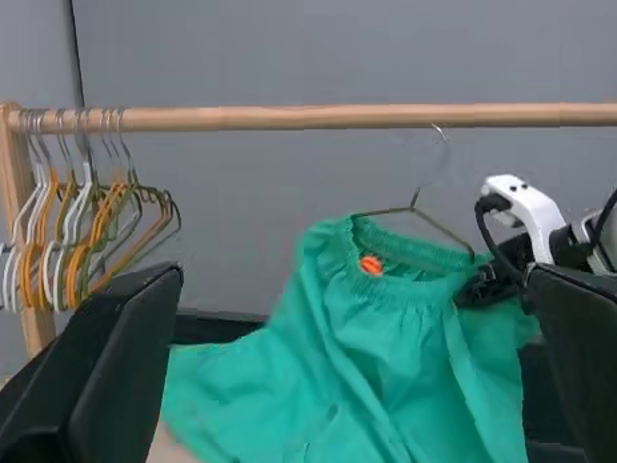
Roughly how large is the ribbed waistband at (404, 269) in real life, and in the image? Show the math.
Real span ≈ 11.9 cm
Endpoints: (341, 249), (459, 287)
Span in pixels = √((459 - 341)² + (287 - 249)²) = 124 px
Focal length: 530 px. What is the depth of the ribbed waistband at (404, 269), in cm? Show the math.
Depth = focal length · real span / span in pixels = 530 · 11.9 / 124 = 50.9 cm
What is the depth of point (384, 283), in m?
0.508
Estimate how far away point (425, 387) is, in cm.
48.7
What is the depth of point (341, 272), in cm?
53.6
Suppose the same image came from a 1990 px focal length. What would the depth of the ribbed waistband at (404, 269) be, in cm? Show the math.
Depth = focal length · real span / span in pixels = 1990 · 11.9 / 124 = 191.0 cm
